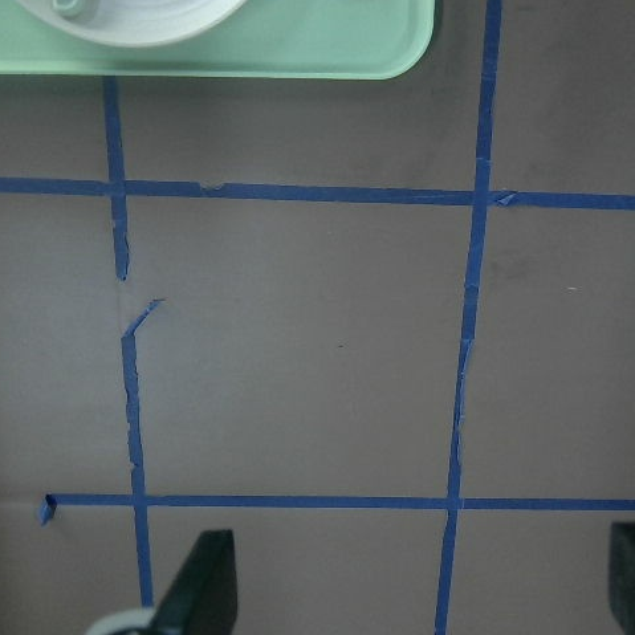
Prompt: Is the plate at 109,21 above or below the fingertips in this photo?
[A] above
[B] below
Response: A

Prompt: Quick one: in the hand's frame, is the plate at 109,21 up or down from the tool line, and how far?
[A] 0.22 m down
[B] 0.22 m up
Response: B

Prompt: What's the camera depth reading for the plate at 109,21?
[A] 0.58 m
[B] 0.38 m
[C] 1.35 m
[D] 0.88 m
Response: B

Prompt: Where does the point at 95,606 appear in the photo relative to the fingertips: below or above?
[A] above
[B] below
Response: B

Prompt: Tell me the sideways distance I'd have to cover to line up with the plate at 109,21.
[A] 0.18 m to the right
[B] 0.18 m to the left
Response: B

